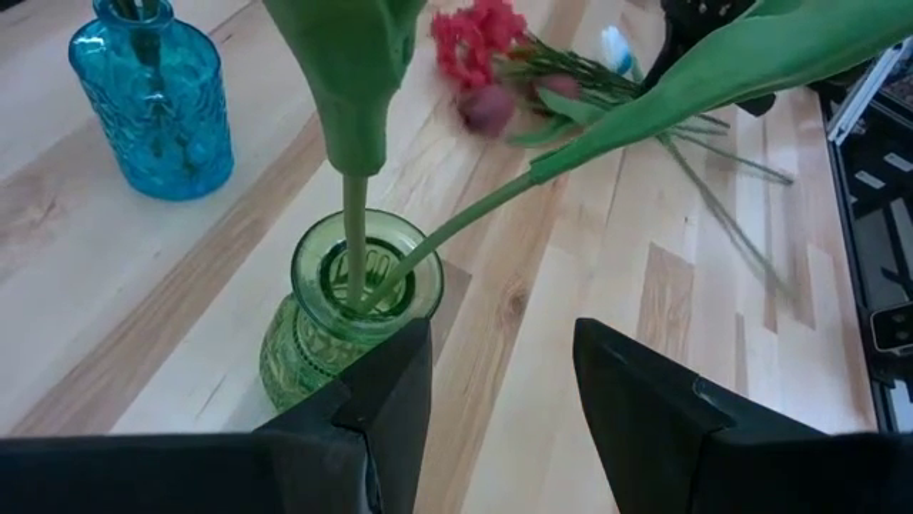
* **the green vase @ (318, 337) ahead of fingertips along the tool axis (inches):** 1
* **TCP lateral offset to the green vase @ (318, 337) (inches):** left by 2
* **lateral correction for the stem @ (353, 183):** left
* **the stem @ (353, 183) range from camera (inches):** 4
